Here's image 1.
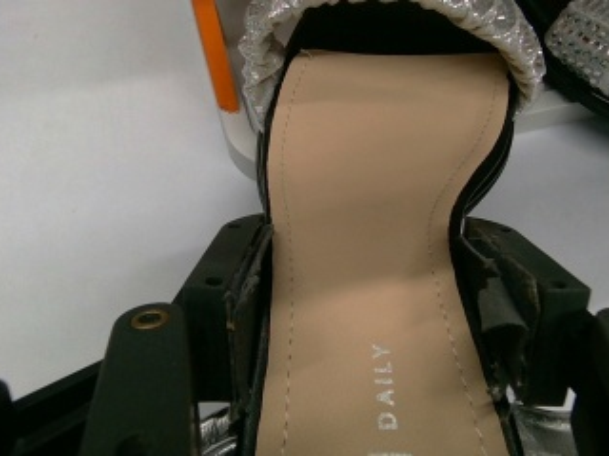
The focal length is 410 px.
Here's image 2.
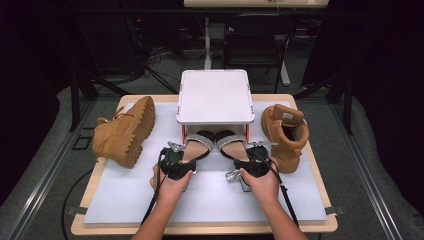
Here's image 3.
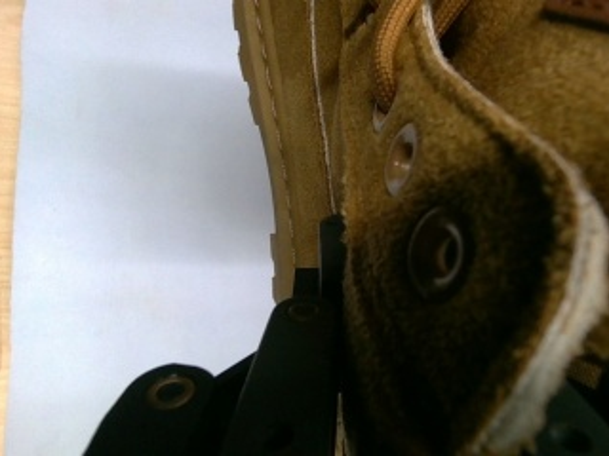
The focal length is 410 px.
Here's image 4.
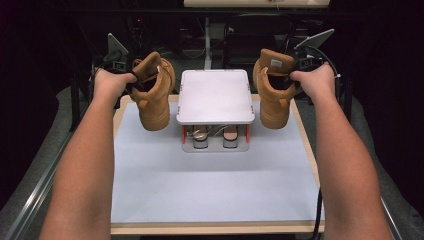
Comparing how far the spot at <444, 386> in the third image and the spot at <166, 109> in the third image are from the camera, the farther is the spot at <166, 109> in the third image.
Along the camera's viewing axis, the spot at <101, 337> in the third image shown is 0.31 m out.
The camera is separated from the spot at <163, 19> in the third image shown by 0.33 m.
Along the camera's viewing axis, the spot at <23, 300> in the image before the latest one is 0.30 m out.
